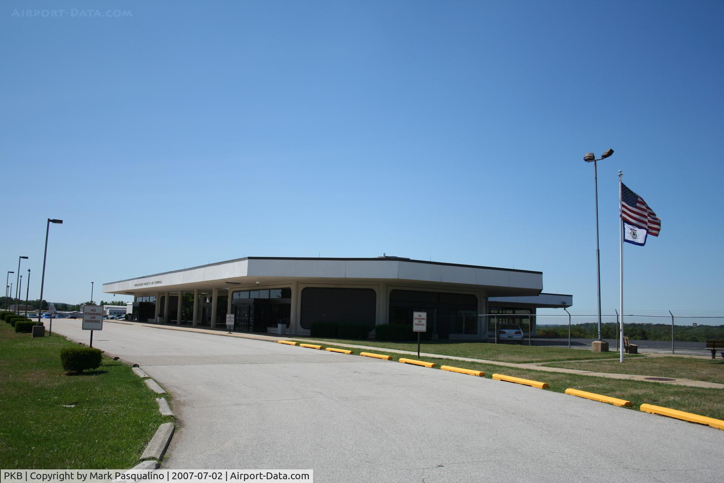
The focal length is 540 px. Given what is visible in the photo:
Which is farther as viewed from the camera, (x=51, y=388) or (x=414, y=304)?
(x=414, y=304)

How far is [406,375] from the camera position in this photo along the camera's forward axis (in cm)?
1584

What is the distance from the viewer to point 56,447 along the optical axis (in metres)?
6.68

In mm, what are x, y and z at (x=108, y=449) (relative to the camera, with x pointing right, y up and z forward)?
(-3118, -2561, 6664)

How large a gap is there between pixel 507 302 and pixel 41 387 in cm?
5950

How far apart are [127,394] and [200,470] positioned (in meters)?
5.84

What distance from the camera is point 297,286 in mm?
41438

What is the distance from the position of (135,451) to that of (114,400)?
4.12 metres

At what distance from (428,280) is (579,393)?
23.8 m

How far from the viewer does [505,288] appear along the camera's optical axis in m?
41.8

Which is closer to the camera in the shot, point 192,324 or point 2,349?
point 2,349

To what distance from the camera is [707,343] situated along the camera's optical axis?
23.9 metres

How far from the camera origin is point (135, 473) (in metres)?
5.84

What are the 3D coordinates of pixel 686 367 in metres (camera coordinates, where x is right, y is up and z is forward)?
(11.73, -4.54, 19.58)

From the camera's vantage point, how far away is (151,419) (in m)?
8.55

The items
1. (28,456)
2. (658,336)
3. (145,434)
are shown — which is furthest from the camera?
(658,336)

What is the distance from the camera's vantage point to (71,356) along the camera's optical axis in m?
14.4

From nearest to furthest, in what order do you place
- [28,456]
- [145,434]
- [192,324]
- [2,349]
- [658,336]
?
[28,456] < [145,434] < [2,349] < [658,336] < [192,324]

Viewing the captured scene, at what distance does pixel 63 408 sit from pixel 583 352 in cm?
2423

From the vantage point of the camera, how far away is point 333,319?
40.7 m

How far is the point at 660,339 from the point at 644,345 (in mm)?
16316

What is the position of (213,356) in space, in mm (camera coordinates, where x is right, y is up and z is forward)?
(-5721, -4438, 20953)

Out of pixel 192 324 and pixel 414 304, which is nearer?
pixel 414 304
